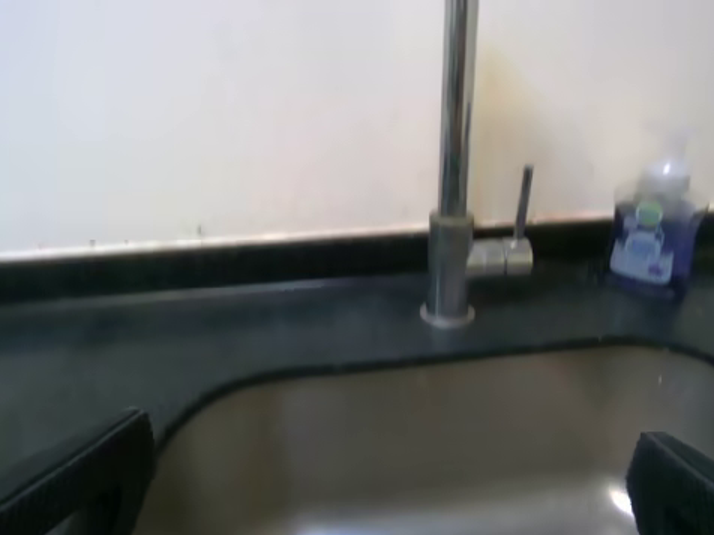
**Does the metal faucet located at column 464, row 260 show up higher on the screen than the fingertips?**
yes

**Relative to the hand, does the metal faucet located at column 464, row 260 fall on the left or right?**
right

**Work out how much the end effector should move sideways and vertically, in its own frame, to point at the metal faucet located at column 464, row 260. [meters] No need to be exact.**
right 0.06 m, down 0.12 m

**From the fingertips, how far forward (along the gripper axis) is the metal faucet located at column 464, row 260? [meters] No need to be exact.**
0.31 m

